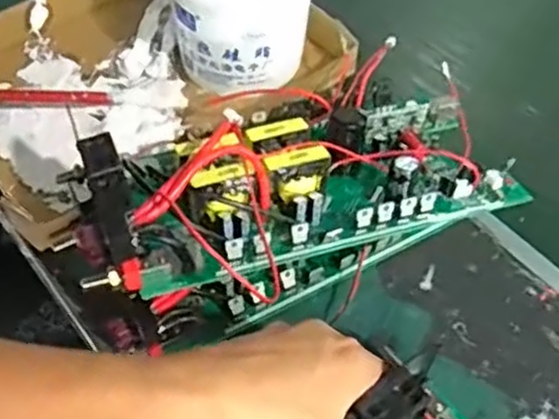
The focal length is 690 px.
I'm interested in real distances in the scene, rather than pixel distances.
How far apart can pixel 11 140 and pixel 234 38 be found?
201 millimetres

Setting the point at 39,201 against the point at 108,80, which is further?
the point at 108,80

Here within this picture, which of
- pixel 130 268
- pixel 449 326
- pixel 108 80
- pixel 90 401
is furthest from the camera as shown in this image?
pixel 108 80

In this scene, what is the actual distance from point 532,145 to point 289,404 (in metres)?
0.64

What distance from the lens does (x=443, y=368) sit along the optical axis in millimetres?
445

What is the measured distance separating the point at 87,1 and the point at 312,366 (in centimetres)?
45.7

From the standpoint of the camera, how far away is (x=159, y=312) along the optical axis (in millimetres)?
419

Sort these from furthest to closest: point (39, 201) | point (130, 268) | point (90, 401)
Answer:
point (39, 201) > point (130, 268) > point (90, 401)

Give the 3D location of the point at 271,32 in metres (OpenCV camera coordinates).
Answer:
(-0.007, -0.136, 0.541)

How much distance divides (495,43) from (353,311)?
1.726ft

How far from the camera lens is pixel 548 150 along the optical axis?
862mm

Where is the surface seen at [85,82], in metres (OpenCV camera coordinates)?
(-0.172, -0.112, 0.604)

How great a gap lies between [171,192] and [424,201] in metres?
0.16

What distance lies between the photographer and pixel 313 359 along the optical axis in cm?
33.9

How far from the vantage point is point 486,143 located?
2.906ft

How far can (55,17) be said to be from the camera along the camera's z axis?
63.2 cm

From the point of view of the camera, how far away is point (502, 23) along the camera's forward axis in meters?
0.86

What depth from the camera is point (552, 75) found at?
0.85 meters

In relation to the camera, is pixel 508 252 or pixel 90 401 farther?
pixel 508 252

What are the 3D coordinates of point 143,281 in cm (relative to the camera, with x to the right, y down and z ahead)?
(-7.8, 4.1, 39.1)

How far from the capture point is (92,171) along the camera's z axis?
407 millimetres

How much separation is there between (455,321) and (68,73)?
38.2 centimetres

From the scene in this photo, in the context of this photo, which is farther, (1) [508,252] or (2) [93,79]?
(2) [93,79]
